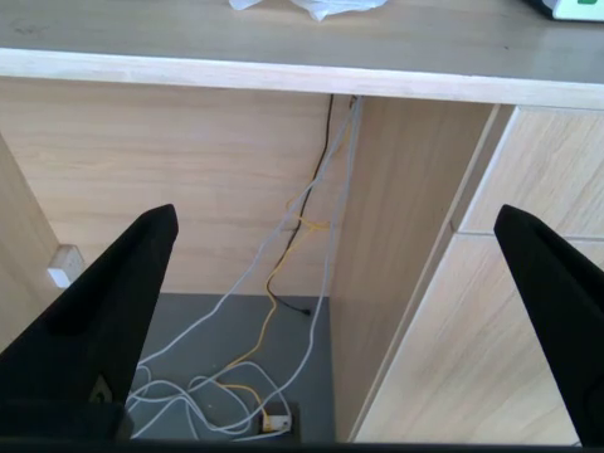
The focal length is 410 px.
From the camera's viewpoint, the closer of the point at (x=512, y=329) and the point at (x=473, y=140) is the point at (x=473, y=140).
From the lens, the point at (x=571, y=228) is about 14.5 inches away.
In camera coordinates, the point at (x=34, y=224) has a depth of 40.6 inches.
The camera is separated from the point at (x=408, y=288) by 19.7 inches.
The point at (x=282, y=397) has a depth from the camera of 43.1 inches.
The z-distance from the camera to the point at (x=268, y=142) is 35.9 inches.
